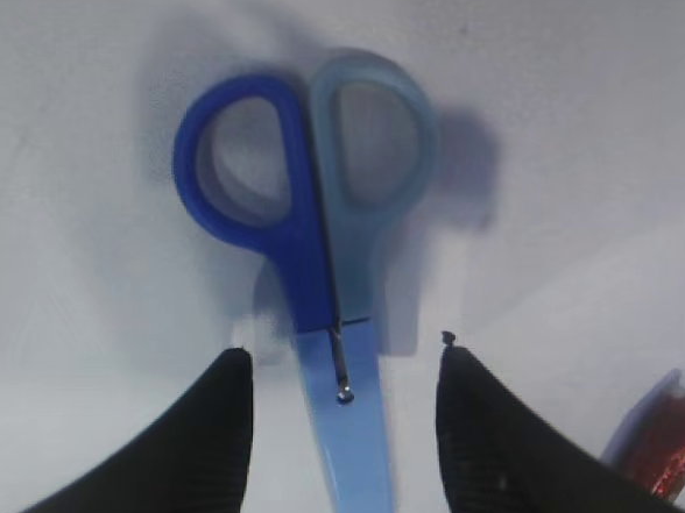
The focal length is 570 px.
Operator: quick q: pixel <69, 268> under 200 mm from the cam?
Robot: Yes.
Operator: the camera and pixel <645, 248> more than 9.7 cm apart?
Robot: Yes.
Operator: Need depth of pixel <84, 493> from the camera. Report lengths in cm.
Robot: 7.0
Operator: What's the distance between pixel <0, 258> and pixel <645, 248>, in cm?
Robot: 14.4
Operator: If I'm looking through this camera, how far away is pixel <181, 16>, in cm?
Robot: 10.6
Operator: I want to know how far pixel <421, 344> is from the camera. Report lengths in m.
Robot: 0.140
